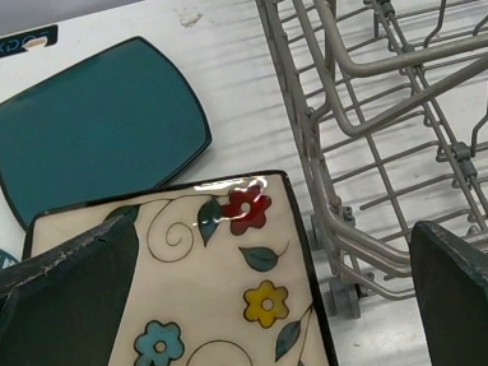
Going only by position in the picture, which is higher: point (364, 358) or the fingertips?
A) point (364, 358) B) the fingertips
B
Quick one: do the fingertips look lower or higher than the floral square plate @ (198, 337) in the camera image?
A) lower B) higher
B
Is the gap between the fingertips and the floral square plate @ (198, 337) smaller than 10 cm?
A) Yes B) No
B
